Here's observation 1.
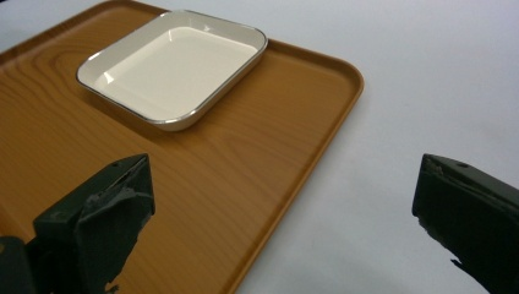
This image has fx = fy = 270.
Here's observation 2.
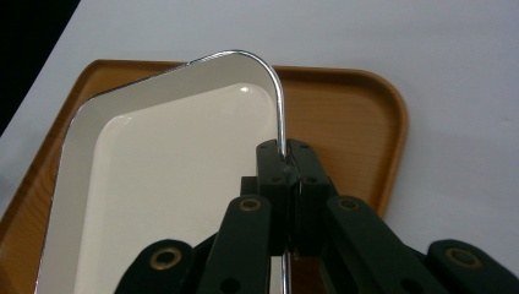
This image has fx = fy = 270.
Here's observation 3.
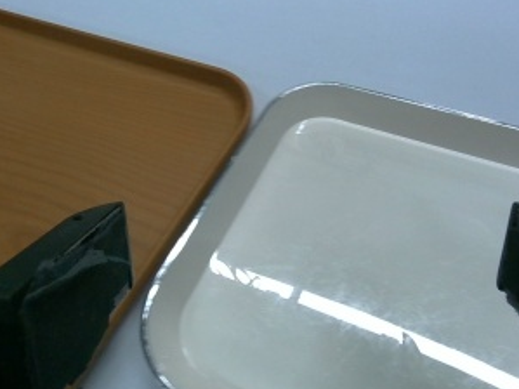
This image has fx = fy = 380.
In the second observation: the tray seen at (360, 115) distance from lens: 14.8 centimetres.
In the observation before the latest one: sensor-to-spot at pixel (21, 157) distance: 37.5 centimetres.
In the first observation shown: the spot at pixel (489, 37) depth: 27.2 centimetres.
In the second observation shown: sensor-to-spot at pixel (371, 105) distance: 14.6 centimetres.
